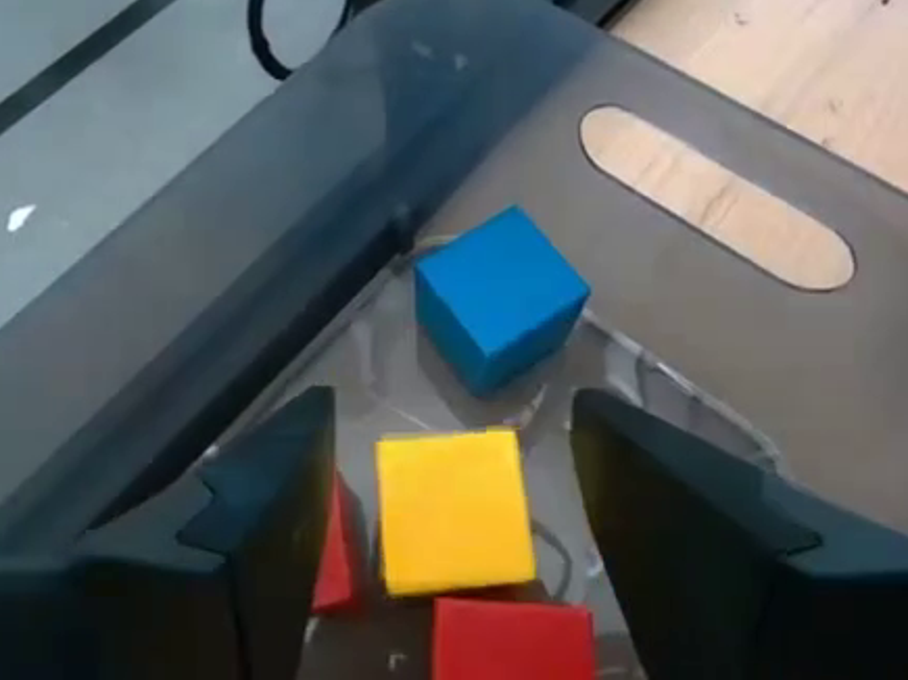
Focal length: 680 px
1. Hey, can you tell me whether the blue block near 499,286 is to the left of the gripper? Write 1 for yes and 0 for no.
0
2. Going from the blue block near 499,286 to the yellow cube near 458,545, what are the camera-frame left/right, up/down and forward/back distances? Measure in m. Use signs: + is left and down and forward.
(0.012, 0.051, -0.024)
